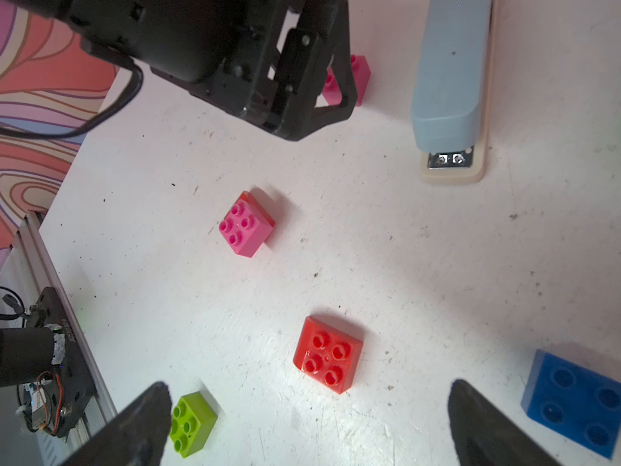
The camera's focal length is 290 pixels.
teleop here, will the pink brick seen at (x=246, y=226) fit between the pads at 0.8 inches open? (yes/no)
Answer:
No.
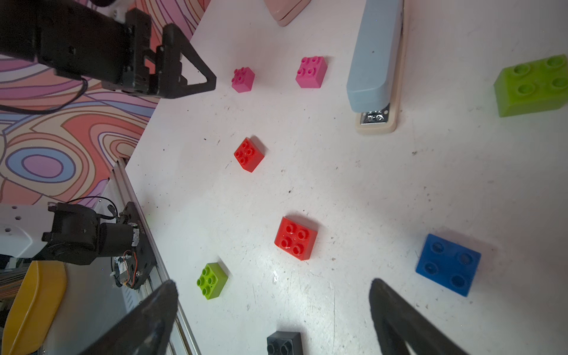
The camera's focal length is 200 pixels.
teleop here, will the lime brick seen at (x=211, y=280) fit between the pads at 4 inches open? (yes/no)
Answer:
Yes.
